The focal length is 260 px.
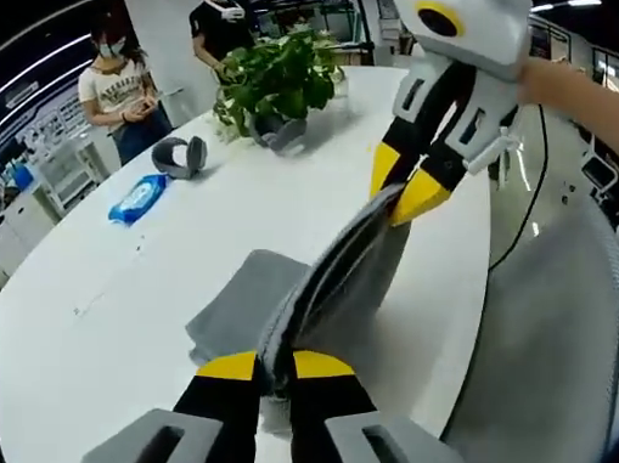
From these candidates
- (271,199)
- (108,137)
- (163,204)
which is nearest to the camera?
(271,199)

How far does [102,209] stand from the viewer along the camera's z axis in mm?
609

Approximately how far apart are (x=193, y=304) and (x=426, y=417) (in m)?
0.342

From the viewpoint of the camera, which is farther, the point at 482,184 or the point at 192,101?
the point at 192,101

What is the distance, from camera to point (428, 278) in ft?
1.062

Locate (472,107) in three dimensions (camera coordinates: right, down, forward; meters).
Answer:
(0.103, -0.076, 0.122)

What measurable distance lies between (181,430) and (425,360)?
0.917 ft

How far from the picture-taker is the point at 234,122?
0.669m

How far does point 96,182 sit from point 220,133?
218.7cm

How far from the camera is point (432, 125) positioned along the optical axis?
0.159m

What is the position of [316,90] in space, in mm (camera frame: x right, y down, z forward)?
(26, -366, 599)

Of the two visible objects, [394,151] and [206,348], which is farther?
[206,348]

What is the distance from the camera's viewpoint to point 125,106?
35.49 inches

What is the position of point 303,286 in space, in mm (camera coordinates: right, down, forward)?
(-3, 25, 117)

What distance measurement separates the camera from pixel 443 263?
1.107 feet

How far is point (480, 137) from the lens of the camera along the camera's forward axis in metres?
0.122

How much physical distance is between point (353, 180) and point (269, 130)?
1.047 ft

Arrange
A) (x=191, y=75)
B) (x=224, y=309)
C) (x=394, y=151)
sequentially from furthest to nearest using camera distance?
(x=191, y=75) > (x=224, y=309) > (x=394, y=151)

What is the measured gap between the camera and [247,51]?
0.575 metres

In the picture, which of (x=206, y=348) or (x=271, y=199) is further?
(x=271, y=199)

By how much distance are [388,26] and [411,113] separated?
662.4 centimetres

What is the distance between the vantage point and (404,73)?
47.78 inches

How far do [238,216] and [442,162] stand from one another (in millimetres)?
391
